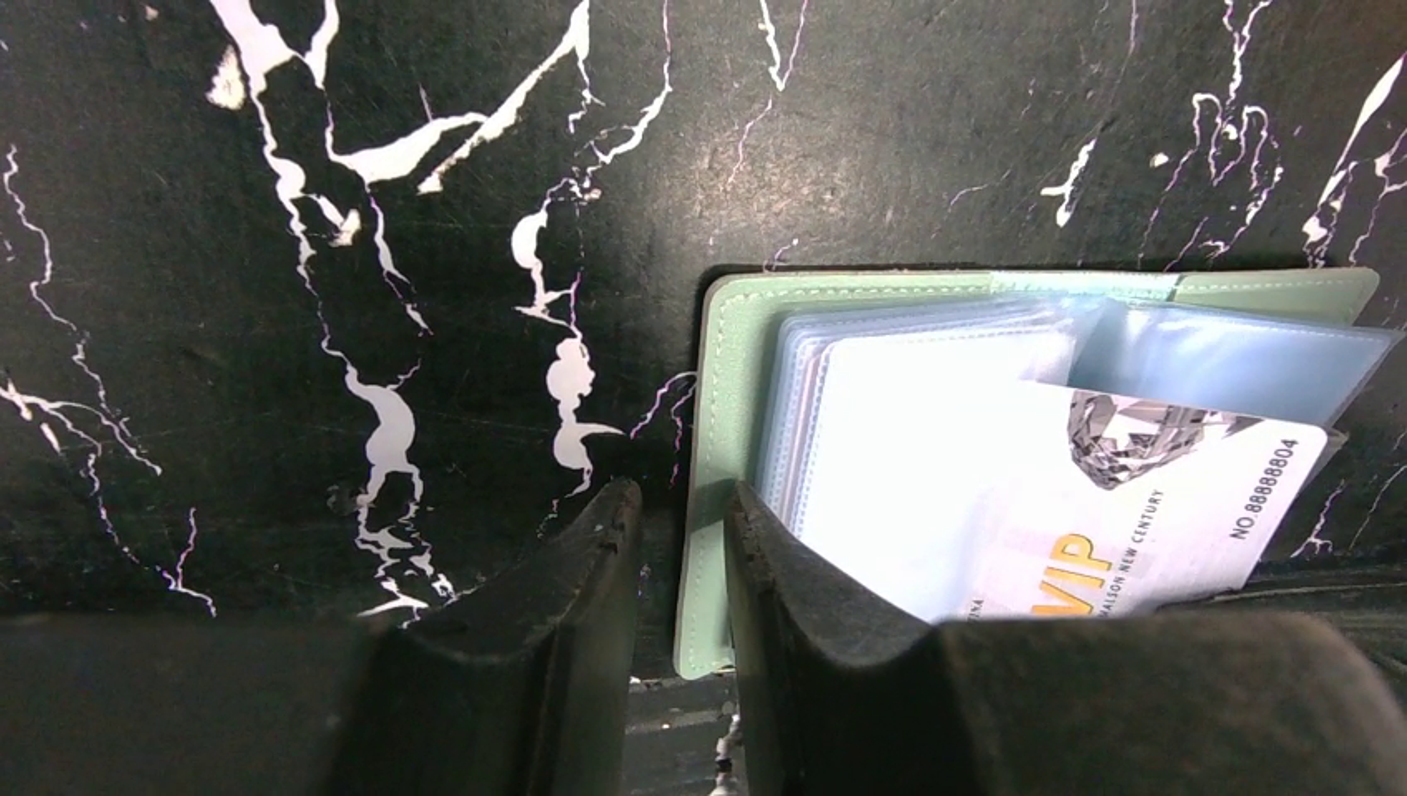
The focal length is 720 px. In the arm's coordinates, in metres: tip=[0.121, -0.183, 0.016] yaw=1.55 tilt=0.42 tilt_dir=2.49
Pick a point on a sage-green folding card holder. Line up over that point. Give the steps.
Sage-green folding card holder: pixel (754, 299)
Where the gripper would land: (678, 489)
Error right in the picture ≈ 0.014 m
Error up in the picture ≈ 0.041 m
Picture right, in the arm's axes = (cos(yaw), sin(yaw)) = (cos(1.55), sin(1.55)) = (0.021, 1.000)
Picture up, in the arm's axes = (-sin(yaw), cos(yaw)) = (-1.000, 0.021)
Move = error right × picture right + error up × picture up = 0.014 × (0.021, 1.000) + 0.041 × (-1.000, 0.021) = (-0.041, 0.015) m
New position = tip + move = (0.121, -0.183) + (-0.041, 0.015) = (0.080, -0.168) m
Distance to move = √((-0.041)² + 0.015²) = 0.044 m
Lined up to begin with (within 0.02 m)? 0.044 ≥ 0.02, so no
